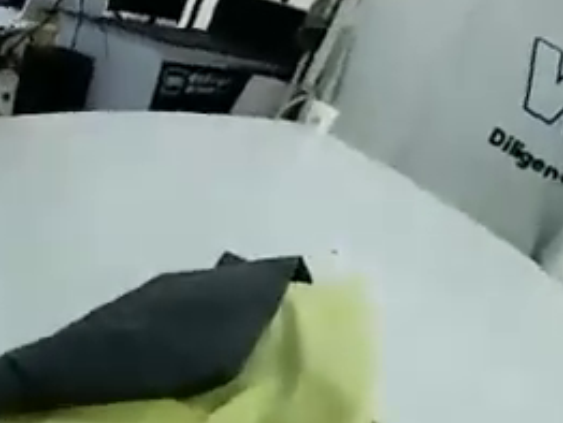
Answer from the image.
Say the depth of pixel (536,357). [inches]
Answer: around 21.4 inches
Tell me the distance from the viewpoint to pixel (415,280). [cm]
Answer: around 56.3 centimetres
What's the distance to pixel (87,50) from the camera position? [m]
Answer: around 2.410 metres
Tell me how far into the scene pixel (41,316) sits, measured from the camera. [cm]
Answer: around 24.1 centimetres
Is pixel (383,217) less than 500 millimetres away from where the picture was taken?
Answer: nope
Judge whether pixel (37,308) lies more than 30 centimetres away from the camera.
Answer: nope
